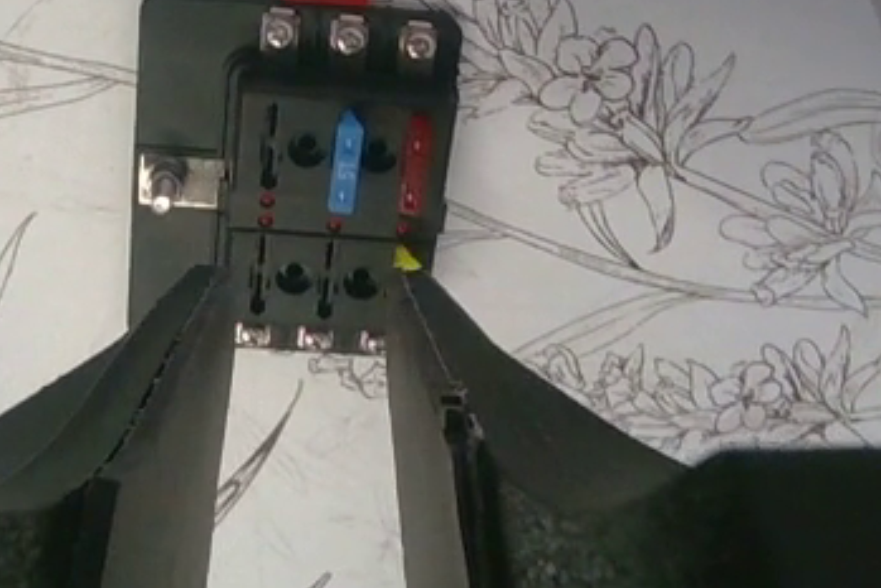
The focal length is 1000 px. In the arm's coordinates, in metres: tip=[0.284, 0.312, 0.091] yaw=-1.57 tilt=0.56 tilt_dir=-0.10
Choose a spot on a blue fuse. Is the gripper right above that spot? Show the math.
Blue fuse: at (352, 135)
Spot straight below the gripper: (279, 161)
Error right in the picture ≈ 0.015 m
Error up in the picture ≈ 0.008 m
Picture right, in the arm's axes = (cos(yaw), sin(yaw)) = (cos(-1.57), sin(-1.57)) = (0.001, -1.000)
Picture up, in the arm's axes = (-sin(yaw), cos(yaw)) = (1.000, 0.001)
Move = error right × picture right + error up × picture up = 0.015 × (0.001, -1.000) + 0.008 × (1.000, 0.001) = (0.008, -0.015) m
Target = tip + move = (0.284, 0.312) + (0.008, -0.015) = (0.292, 0.297) m
Length of the move = √(0.008² + (-0.015)²) = 0.017 m
Lined up (within 0.02 m)? 0.017 < 0.02, so yes
